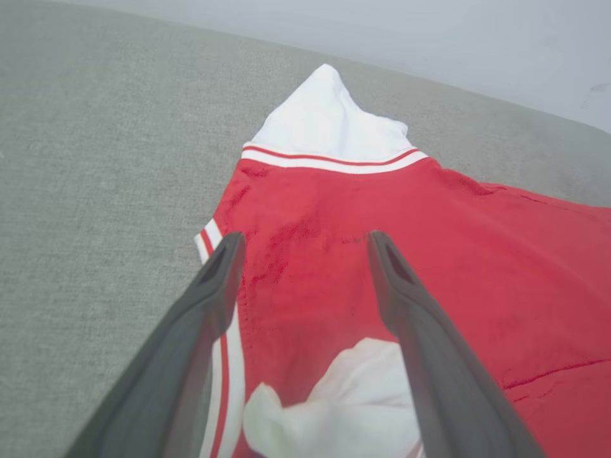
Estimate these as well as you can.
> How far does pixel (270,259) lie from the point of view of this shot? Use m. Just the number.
0.202
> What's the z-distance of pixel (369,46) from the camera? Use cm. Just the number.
55.8
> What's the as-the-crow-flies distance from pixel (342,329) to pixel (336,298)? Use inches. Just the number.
0.8
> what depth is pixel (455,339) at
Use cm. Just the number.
6.7
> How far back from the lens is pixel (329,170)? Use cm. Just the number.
25.7
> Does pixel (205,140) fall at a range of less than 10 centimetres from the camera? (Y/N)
N
